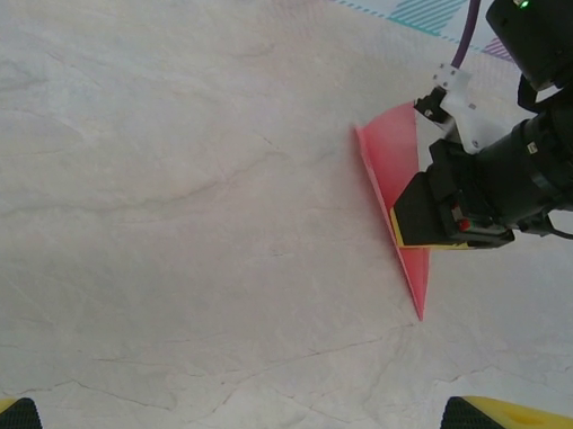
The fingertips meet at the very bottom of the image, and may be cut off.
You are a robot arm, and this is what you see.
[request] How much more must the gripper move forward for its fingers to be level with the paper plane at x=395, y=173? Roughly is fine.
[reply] 13 in more.
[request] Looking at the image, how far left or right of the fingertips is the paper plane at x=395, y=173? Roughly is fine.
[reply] Around 6 in right.
